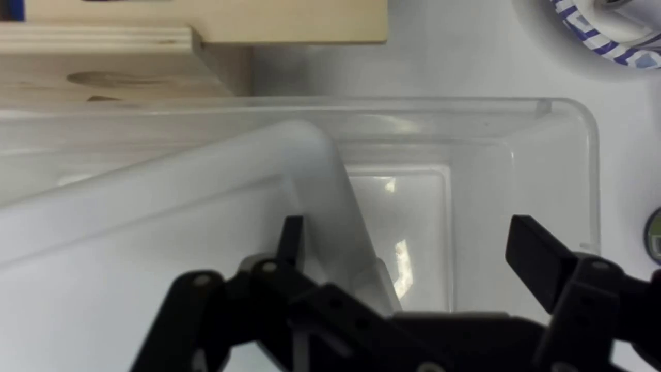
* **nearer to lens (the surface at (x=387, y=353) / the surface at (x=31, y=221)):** the surface at (x=387, y=353)
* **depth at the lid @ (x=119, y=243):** 15.4 centimetres
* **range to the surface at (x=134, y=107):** 17.0 centimetres
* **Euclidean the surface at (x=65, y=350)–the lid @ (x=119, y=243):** 5.0 centimetres
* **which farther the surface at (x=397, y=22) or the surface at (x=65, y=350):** the surface at (x=397, y=22)
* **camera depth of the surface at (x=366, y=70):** 28.1 centimetres
